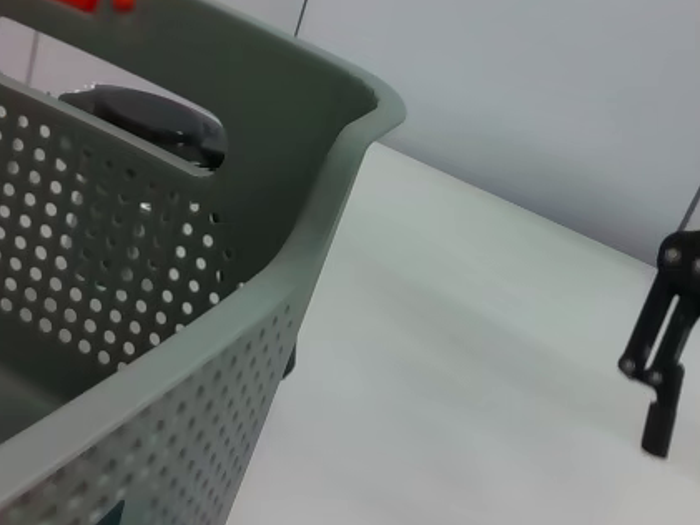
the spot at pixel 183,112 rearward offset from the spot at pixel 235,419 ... 16.2 centimeters
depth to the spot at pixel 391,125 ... 30.4 centimeters
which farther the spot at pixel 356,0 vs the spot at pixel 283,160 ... The spot at pixel 356,0
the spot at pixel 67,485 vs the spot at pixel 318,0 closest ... The spot at pixel 67,485
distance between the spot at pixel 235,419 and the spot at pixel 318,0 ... 66.6 centimeters
